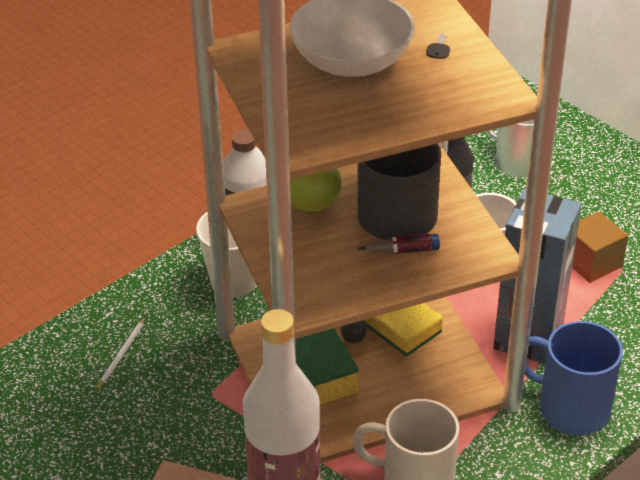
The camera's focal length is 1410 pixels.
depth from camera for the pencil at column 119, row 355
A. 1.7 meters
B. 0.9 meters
A
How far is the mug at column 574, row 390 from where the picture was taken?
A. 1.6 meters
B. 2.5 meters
A
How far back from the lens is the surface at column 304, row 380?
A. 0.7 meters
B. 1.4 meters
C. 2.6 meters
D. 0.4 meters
B
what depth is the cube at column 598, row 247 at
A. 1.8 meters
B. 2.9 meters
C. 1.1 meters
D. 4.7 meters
A
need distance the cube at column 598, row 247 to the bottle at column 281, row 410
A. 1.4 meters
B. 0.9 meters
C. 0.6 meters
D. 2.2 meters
C
